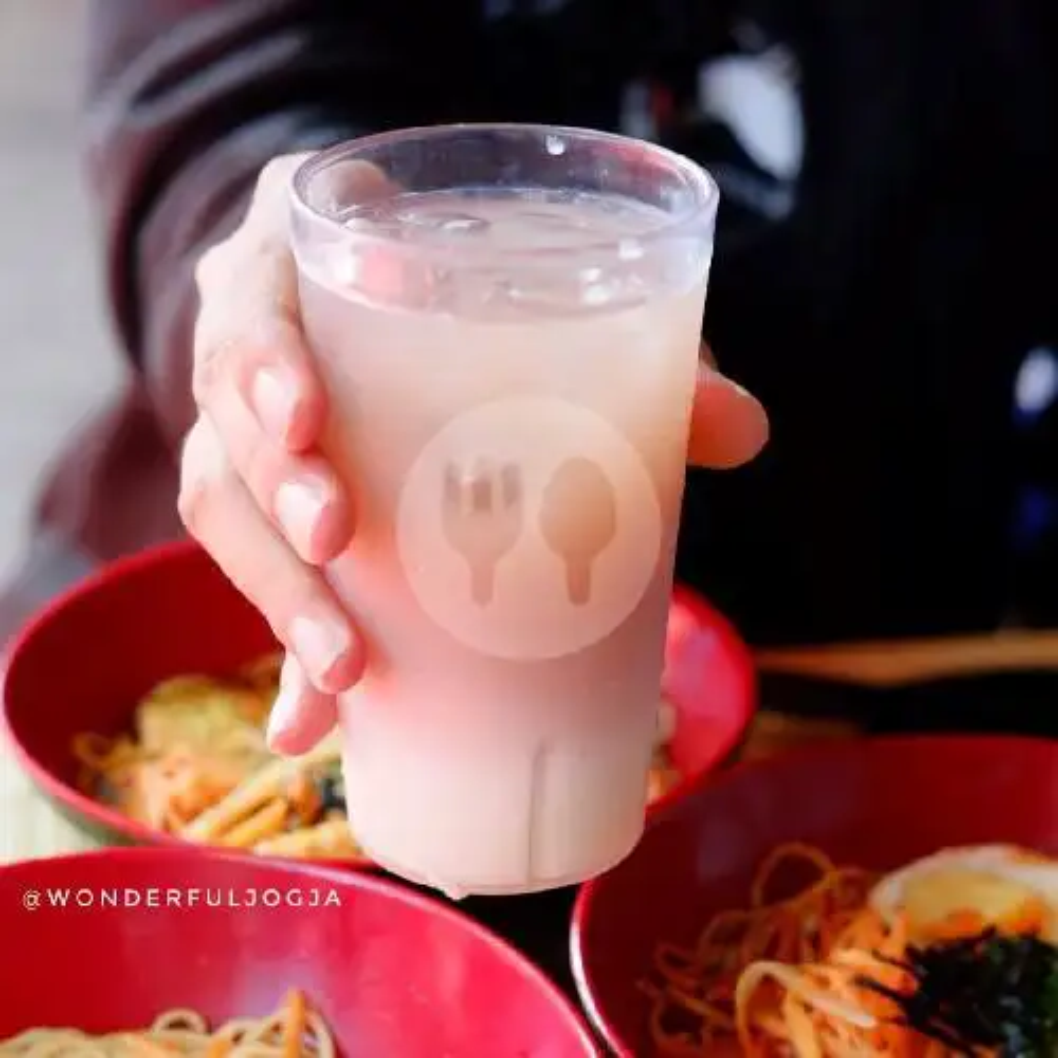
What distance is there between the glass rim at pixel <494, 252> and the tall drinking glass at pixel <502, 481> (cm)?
roughly 4.2 centimeters
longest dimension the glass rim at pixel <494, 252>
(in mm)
79 millimeters.
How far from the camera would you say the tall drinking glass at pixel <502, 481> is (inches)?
18.0 inches from the camera.
